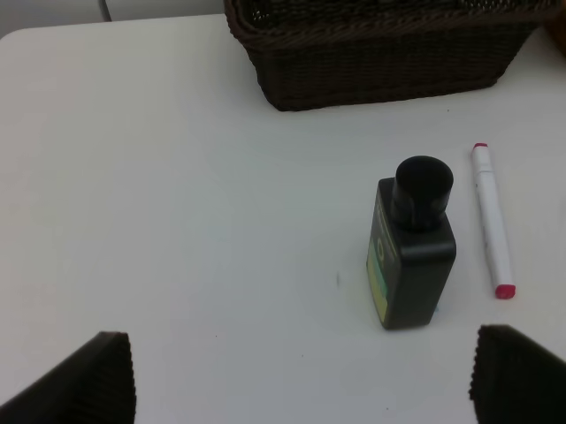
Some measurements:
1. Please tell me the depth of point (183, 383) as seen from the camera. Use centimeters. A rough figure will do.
39 cm
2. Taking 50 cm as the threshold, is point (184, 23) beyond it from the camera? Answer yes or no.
yes
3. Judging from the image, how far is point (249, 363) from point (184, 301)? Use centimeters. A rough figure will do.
8 cm
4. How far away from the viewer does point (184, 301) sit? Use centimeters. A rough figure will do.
43 cm
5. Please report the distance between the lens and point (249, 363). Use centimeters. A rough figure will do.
40 cm
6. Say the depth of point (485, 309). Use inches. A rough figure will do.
16 in
